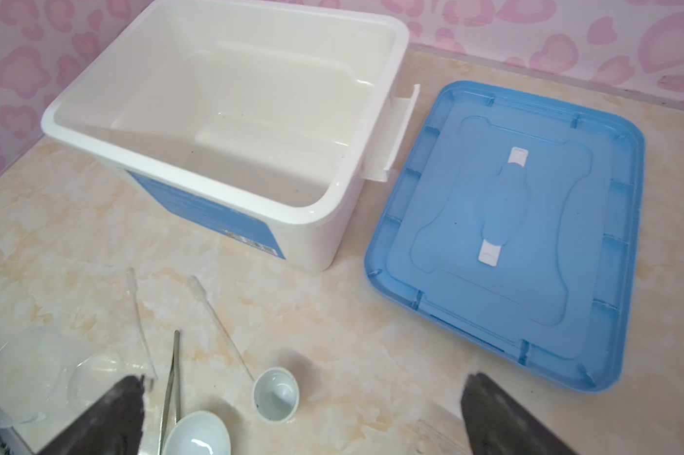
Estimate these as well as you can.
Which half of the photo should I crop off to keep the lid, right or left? left
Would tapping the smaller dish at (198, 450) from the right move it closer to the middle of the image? no
